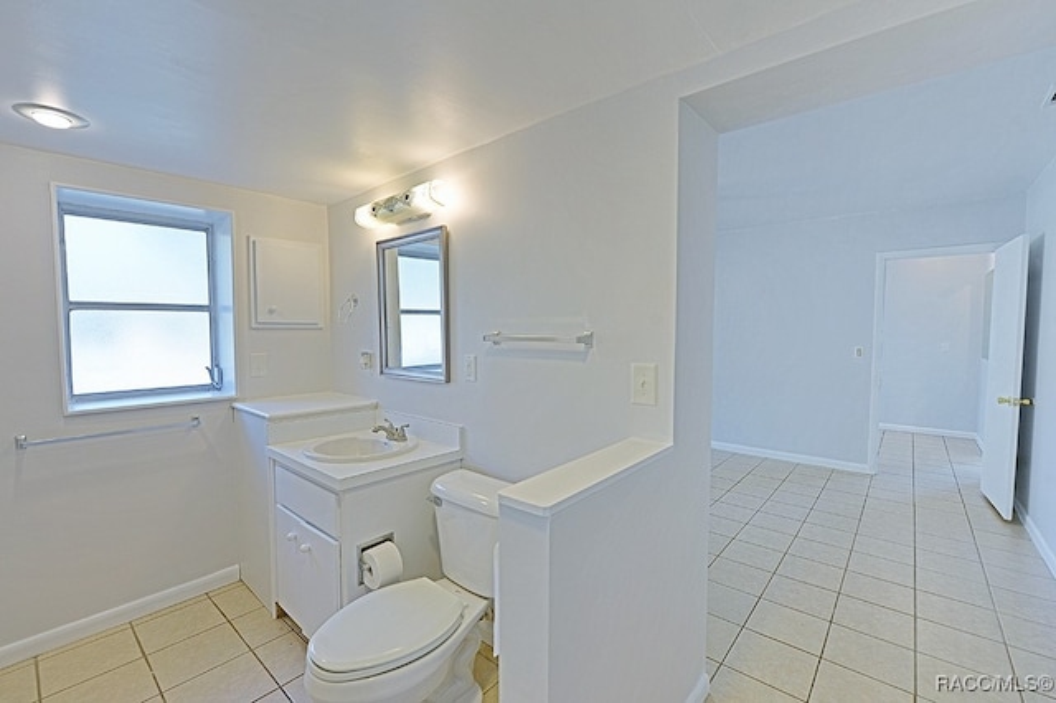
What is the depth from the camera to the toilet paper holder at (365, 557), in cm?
188.6
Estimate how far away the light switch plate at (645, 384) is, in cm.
155.8
